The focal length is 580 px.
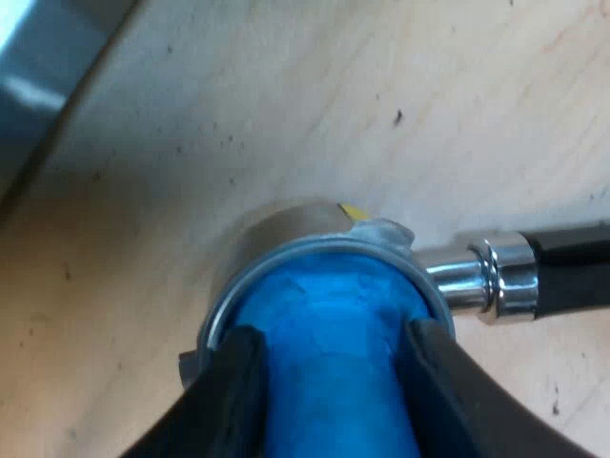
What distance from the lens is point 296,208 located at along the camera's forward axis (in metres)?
0.17

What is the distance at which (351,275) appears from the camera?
0.13m

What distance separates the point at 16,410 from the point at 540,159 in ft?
0.56

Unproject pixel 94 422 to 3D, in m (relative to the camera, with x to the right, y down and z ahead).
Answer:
(-0.062, 0.051, 0.167)

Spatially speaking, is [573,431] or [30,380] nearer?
[30,380]

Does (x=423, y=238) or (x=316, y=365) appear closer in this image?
(x=316, y=365)

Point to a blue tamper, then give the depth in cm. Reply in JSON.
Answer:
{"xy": [329, 315], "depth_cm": 11.5}

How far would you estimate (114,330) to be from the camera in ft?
0.55

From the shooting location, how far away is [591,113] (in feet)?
0.60

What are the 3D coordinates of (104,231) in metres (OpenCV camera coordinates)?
(-0.059, -0.003, 0.164)

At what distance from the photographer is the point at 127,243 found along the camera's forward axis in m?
0.17

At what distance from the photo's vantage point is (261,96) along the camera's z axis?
0.554 feet

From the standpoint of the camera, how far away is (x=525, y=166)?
0.18 meters

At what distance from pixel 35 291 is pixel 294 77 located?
0.10 meters

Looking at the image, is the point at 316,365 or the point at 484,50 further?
the point at 484,50

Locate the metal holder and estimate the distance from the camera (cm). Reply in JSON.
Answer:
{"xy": [286, 227], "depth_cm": 15.6}

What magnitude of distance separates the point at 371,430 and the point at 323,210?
90mm

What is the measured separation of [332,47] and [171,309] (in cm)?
9.0

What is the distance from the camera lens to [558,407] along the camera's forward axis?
18.6 cm
